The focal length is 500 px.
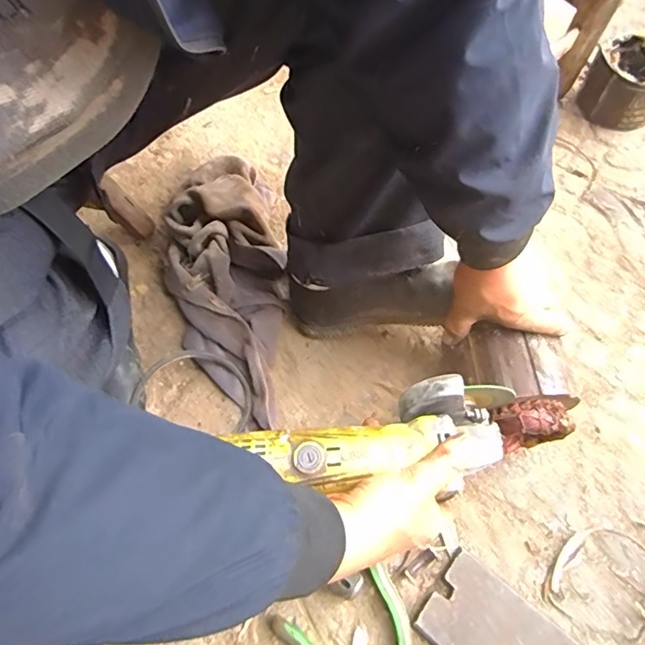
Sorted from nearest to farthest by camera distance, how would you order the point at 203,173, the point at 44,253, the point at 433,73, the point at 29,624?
the point at 29,624 → the point at 433,73 → the point at 44,253 → the point at 203,173

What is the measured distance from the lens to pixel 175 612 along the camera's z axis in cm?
25.1

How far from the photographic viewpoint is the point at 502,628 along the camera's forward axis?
48.9 cm

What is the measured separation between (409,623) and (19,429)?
0.427 metres

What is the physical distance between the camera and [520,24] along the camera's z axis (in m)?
0.251

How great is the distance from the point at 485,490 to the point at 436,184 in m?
0.369

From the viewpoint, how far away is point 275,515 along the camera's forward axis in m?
0.303

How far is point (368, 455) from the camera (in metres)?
0.412

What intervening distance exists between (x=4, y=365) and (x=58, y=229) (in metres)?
0.213

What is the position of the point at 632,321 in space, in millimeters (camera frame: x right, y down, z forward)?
(410, -2, 635)

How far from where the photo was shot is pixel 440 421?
0.434 metres

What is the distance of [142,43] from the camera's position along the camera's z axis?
0.983ft

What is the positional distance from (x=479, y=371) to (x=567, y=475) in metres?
0.180

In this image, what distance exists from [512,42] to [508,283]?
0.223m

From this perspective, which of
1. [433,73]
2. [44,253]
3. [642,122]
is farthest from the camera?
[642,122]

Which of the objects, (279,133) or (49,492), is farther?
(279,133)

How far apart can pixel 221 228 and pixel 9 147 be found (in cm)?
40.3

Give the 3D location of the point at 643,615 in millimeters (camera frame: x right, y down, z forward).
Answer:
(326, 296, 505)

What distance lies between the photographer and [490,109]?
28.4 cm

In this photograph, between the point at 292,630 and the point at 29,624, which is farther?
the point at 292,630

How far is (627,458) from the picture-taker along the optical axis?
56.3cm

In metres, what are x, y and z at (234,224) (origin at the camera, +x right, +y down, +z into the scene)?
(-0.111, -0.125, 0.634)
